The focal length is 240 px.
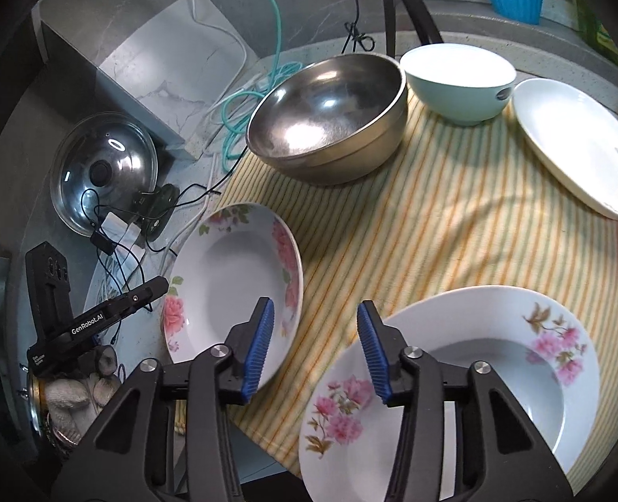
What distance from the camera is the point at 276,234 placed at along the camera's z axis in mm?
179

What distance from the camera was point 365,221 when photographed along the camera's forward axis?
0.178m

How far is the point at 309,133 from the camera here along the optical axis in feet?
0.683

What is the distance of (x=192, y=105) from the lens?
15.15 inches

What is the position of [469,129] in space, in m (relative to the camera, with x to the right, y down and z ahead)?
(0.140, -0.105, 0.158)

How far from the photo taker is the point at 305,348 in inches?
6.48

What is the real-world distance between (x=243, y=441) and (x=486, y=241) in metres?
0.243

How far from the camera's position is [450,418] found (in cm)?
9.8

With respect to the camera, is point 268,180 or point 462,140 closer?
point 462,140

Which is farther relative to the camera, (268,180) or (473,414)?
(268,180)

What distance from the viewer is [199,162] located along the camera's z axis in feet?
1.406

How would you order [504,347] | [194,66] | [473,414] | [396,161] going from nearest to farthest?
1. [473,414]
2. [504,347]
3. [396,161]
4. [194,66]

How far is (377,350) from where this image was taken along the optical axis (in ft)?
0.265

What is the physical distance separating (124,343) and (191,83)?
1.735 ft

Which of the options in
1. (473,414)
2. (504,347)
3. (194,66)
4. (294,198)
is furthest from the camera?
(194,66)

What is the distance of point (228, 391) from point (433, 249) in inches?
5.53

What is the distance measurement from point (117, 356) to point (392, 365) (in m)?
0.533

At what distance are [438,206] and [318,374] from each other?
0.468 feet

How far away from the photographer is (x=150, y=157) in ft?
1.473

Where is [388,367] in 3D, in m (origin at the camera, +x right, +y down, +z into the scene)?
(0.026, 0.039, 0.071)

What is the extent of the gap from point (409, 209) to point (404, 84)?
0.089 m

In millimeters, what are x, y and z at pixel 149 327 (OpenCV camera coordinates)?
(-256, 125, 318)

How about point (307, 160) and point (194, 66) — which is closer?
point (307, 160)
